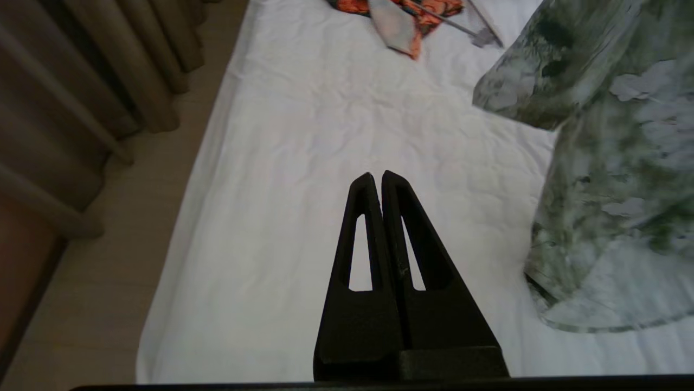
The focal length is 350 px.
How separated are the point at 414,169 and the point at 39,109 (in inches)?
46.74

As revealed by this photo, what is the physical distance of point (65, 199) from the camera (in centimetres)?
123.0

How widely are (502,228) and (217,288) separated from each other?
52.3 centimetres

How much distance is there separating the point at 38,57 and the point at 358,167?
101.9 cm

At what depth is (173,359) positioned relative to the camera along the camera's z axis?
53.2cm

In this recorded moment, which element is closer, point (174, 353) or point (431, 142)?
point (174, 353)

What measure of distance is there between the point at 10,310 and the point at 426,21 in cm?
149.6

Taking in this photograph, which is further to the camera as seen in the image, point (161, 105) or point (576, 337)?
point (161, 105)

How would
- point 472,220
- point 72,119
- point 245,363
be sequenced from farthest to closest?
point 72,119, point 472,220, point 245,363

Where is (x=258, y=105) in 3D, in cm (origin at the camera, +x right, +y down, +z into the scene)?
(-19.5, -20.7, 76.9)

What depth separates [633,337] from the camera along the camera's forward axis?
56.0 cm

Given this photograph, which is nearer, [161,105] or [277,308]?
[277,308]

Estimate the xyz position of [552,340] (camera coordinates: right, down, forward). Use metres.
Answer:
(0.334, 0.228, 0.558)

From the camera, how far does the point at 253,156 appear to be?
27.81 inches

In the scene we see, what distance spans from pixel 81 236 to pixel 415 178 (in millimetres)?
1250

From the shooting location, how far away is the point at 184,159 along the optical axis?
1443 mm

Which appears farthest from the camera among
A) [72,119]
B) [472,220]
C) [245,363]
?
[72,119]

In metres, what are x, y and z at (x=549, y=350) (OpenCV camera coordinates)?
(0.324, 0.242, 0.551)

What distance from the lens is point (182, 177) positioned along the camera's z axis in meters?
1.41

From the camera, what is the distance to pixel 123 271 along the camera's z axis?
1.22 meters

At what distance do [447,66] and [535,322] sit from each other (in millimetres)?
599

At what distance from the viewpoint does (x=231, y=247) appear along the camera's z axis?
2.020ft

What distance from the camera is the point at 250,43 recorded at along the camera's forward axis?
33.90 inches
